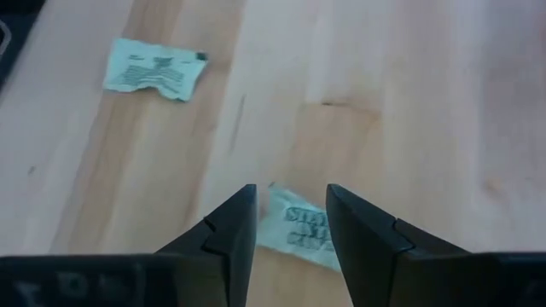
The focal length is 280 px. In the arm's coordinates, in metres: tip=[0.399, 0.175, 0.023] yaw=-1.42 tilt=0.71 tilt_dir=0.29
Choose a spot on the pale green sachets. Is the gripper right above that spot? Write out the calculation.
Pale green sachets: pixel (300, 230)
Going straight down, the gripper lands at: (299, 207)
Offset right in the image ≈ 0.000 m
Offset up in the image ≈ -0.010 m
Image right, in the arm's axes = (cos(yaw), sin(yaw)) = (cos(-1.42), sin(-1.42)) = (0.150, -0.989)
Image up, in the arm's axes = (-sin(yaw), cos(yaw)) = (0.989, 0.150)
Move = offset right × image right + offset up × image up = 0.000 × (0.150, -0.989) + (-0.010) × (0.989, 0.150) = (-0.010, -0.002) m
Goal = tip + move = (0.399, 0.175) + (-0.010, -0.002) = (0.389, 0.173) m
Distance to move = √((-0.010)² + (-0.002)²) = 0.010 m
Lined up (within 0.02 m)? 0.010 < 0.02, so yes
